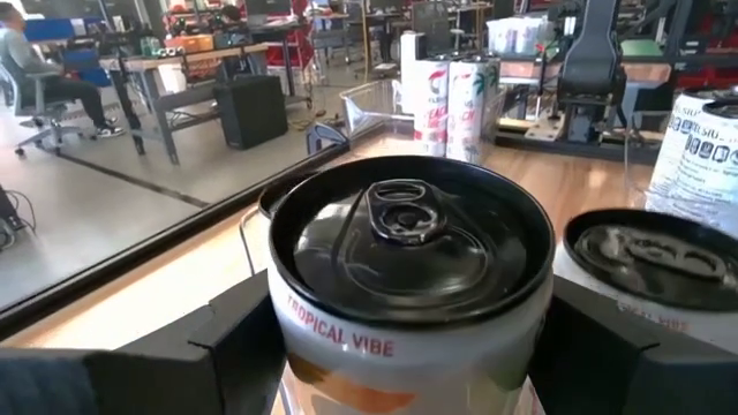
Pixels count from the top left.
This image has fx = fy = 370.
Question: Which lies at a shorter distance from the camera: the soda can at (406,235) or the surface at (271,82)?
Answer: the soda can at (406,235)

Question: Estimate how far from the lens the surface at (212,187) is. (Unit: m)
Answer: 2.882 metres

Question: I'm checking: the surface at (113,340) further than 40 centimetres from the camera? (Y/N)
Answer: N

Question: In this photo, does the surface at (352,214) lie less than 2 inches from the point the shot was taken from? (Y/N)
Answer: N

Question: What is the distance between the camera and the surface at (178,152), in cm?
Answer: 359.8 centimetres

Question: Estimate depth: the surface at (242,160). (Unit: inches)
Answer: 132.0 inches

